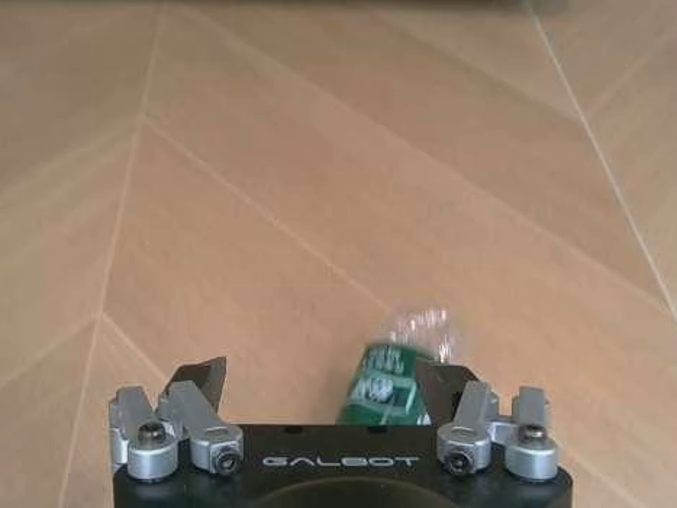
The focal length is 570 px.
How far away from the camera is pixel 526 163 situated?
0.47 m

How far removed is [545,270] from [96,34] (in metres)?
0.46

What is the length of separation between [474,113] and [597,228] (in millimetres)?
144

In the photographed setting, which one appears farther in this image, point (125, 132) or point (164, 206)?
point (125, 132)

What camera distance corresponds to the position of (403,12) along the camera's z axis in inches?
23.23

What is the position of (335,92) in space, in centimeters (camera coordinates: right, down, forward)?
(-0.3, -14.5, 50.7)

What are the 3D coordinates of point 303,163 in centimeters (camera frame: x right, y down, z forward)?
(-2.8, -7.2, 45.0)

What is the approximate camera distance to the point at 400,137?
47.7cm

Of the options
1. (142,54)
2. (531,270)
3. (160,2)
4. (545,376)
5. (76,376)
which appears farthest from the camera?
(160,2)

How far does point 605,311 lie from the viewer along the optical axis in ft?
1.27

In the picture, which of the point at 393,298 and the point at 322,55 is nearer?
the point at 393,298

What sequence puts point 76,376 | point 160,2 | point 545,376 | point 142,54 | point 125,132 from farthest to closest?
1. point 160,2
2. point 142,54
3. point 125,132
4. point 545,376
5. point 76,376

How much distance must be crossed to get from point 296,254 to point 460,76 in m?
0.26

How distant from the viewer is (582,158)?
0.47 metres

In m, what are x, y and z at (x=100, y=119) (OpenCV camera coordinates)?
(-0.201, -0.114, 0.464)

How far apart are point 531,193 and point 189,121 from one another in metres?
0.28

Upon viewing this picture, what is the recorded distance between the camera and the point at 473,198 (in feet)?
1.44

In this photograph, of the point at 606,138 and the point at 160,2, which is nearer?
the point at 606,138

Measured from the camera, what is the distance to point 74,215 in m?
0.40

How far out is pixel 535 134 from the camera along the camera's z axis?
1.610ft

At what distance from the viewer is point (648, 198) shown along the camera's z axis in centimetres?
45.5

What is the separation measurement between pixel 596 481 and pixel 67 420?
290 mm

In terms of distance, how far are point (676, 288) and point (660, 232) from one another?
50 millimetres
